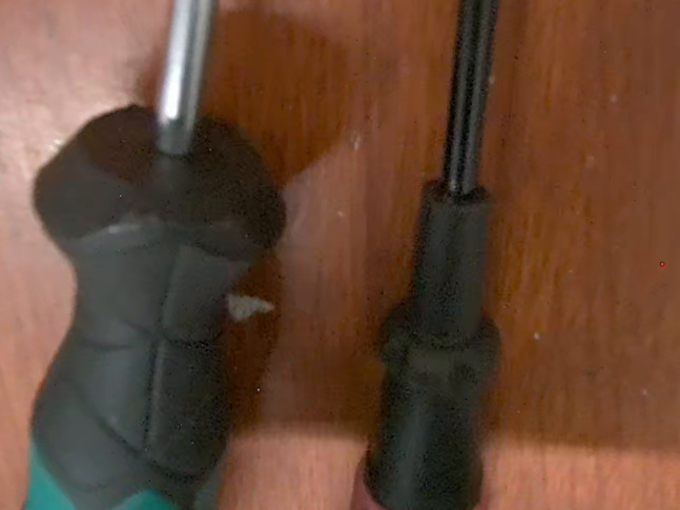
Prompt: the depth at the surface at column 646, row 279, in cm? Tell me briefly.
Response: The depth is 9.6 cm.

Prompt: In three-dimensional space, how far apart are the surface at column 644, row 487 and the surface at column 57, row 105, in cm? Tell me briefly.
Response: It comes to 10.3 cm.

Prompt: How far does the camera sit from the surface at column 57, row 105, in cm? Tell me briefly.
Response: It's 9.4 cm away.

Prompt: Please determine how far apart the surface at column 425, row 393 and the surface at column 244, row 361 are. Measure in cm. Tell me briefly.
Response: Approximately 3.0 cm.

